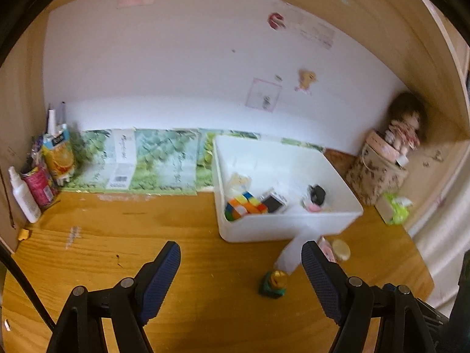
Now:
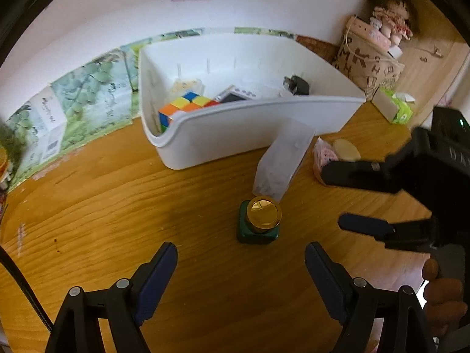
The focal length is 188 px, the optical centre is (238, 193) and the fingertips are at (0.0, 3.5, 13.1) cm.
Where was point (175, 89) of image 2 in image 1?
[233, 181]
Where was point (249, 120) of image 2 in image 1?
[281, 223]
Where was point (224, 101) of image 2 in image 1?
[267, 203]
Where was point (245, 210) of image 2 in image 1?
[269, 276]
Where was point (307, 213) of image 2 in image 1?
[303, 285]
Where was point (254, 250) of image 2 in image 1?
[267, 301]
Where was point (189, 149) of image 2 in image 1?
[241, 233]
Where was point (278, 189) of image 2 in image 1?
[289, 268]
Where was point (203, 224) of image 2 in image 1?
[238, 279]
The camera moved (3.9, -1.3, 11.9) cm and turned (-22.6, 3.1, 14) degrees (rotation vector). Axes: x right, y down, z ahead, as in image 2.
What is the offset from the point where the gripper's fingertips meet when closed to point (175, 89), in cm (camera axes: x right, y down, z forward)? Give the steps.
In image 1: (233, 181)
Lens distortion: too large to triangulate
Depth by eye ≈ 24.0 cm
Right of the camera ≈ -9.5 cm
Down from the camera ≈ -15.7 cm
Offset = (right, down, depth) - fingertips = (-9.5, -15.7, 24.0) - (0.0, 3.5, 13.1) = (-9.5, -19.2, 10.9) cm
Between the fingers? no
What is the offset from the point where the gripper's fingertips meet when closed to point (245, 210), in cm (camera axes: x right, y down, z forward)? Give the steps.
In image 1: (269, 276)
Lens distortion: too large to triangulate
Depth by eye ≈ 16.7 cm
Right of the camera = (x - centre x) * depth / focal length = (245 - 238) * 16.7 / 188 = 0.6 cm
Down from the camera = (y - centre y) * depth / focal length = (210 - 193) * 16.7 / 188 = 1.5 cm
Offset = (right, down, depth) - fingertips = (0.6, 1.5, 16.7) - (0.0, 3.5, 13.1) = (0.6, -2.0, 3.6) cm
Between the fingers? no
